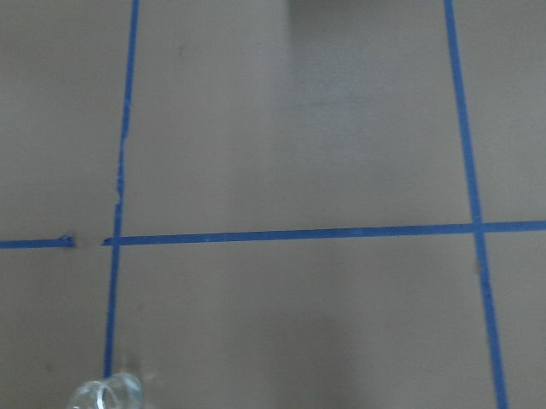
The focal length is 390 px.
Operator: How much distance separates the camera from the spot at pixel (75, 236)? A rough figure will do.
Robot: approximately 48 cm
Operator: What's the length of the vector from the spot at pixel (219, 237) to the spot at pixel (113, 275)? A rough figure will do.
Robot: approximately 13 cm
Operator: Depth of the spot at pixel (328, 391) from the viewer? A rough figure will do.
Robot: approximately 40 cm
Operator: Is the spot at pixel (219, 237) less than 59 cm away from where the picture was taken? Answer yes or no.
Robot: yes
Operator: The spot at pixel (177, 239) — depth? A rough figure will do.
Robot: approximately 46 cm
